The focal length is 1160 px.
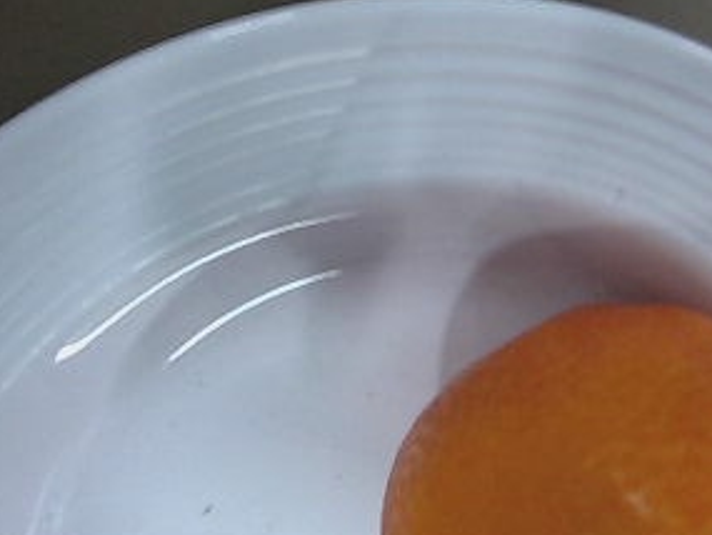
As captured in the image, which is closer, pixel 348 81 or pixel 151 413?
pixel 348 81

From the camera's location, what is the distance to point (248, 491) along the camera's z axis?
22.2cm

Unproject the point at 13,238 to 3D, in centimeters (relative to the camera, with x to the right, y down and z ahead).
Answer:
(-5.0, -0.4, 17.2)

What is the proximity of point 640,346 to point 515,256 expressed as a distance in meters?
0.028

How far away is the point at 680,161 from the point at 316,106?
0.062 m

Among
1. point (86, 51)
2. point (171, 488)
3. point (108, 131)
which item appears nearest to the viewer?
point (108, 131)

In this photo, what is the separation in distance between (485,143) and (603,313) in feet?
0.123

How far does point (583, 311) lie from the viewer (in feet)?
0.657

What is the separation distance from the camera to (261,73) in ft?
0.553

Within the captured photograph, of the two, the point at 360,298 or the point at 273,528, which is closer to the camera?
the point at 360,298

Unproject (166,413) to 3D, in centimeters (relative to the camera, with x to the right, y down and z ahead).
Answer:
(-3.4, 2.6, 20.8)

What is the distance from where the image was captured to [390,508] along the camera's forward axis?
0.197 m

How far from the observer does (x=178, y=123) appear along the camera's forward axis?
6.69 inches

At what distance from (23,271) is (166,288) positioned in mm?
23

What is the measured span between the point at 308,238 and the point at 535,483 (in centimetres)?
5.4

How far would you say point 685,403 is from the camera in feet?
0.580

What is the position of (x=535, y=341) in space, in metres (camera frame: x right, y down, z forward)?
(0.030, 0.012, 0.191)

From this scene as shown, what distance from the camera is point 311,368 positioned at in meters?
0.214

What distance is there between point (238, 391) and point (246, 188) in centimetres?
4.7

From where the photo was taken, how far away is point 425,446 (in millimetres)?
191

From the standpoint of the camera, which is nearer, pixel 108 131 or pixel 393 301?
pixel 108 131

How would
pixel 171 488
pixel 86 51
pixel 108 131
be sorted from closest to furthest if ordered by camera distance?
pixel 108 131 < pixel 86 51 < pixel 171 488

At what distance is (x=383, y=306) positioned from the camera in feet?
0.683
